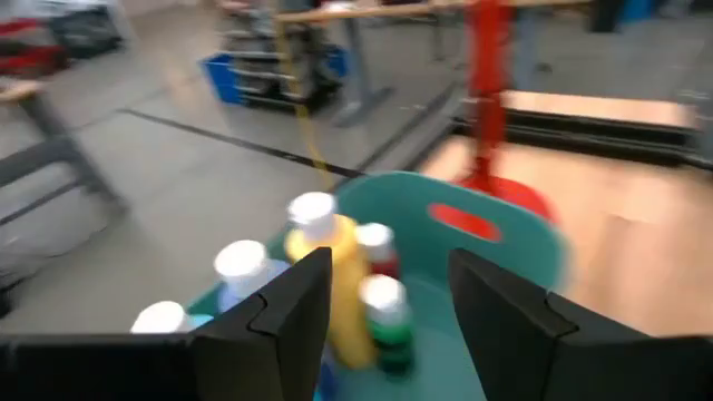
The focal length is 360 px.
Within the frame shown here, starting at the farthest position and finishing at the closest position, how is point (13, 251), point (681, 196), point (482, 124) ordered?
point (13, 251) > point (681, 196) > point (482, 124)

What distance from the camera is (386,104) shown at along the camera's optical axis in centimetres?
282.8

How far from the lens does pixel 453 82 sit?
291.2 centimetres

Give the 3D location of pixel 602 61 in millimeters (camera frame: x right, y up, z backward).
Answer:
(1830, 1071, -2691)

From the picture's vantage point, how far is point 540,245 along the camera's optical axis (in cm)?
24.8

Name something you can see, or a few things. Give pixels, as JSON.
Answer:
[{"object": "bottles", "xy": [335, 262]}]

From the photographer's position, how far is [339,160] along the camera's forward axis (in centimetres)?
230.6

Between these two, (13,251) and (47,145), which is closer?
(47,145)

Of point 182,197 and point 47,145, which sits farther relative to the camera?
point 182,197

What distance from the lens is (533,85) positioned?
2.617 metres

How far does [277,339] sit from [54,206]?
3241mm

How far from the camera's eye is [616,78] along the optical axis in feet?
8.029

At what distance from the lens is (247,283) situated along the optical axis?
8.04 inches

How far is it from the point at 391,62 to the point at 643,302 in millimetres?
3552

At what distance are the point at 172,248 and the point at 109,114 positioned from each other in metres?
2.999

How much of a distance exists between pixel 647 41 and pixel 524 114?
322.5cm

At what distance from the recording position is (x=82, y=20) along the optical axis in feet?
16.087

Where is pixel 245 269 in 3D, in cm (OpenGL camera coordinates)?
(-6.4, -3.6, -20.1)
